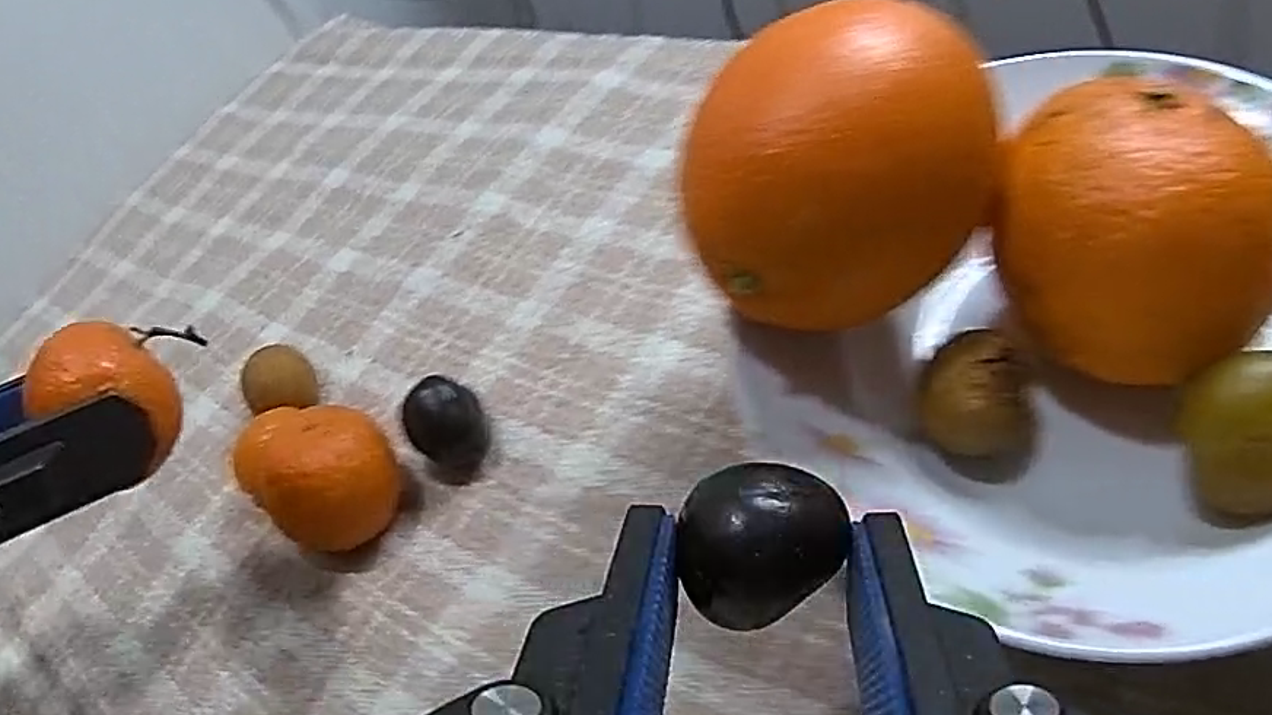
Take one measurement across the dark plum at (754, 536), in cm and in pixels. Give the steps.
Actual span ≈ 2.1 cm
Endpoints: (709, 476), (804, 602)
Apparent span = √((804 − 709)² + (602 − 476)²) = 158 px
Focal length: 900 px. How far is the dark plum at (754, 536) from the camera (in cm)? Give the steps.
Distance from the camera = focal length × actual span / apparent span = 900 × 2.1 / 158 = 12.0 cm
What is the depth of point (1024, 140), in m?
0.185
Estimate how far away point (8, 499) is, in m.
0.117
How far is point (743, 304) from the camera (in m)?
0.179
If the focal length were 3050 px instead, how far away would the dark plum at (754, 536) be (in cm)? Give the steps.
Distance from the camera = focal length × actual span / apparent span = 3050 × 2.1 / 158 = 40.5 cm
